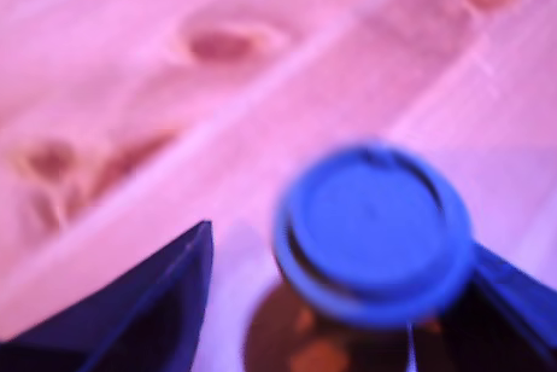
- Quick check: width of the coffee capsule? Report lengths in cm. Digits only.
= 3.4
